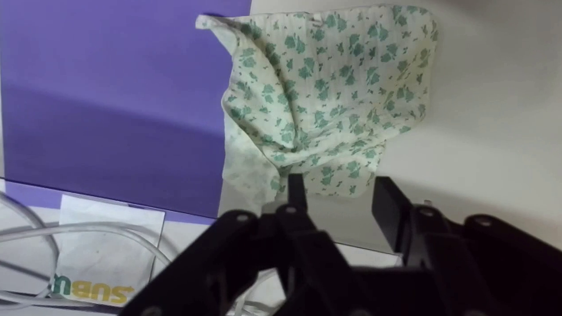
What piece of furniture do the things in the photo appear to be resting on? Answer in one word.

Table

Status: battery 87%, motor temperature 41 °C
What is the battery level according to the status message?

87%

camera to the table seen at (493, 131) distance pls
Answer in centimeters.

47.6 centimeters

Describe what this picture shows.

A black gripper is held over a crumpled, patterned cloth on a pale surface, beside a purple area, with white cables and a printed napkin in the lower left.

From the viewpoint of this shot, is the point seen at (107, 246) under 20 centimeters away? Return a boolean.

false

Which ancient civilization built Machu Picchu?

Machu Picchu was built by the Inca.

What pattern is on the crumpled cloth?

Green leafy print

